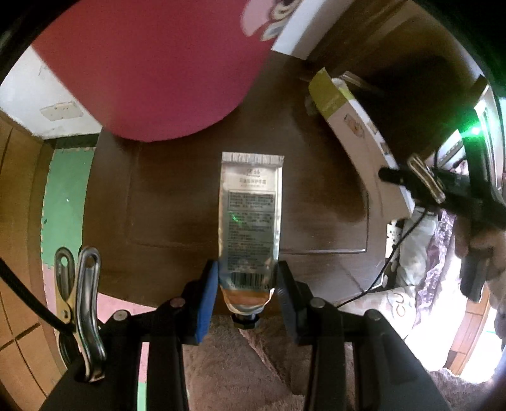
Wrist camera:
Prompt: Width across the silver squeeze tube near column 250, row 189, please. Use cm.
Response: 4 cm

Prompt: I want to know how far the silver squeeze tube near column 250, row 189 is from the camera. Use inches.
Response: 5 in

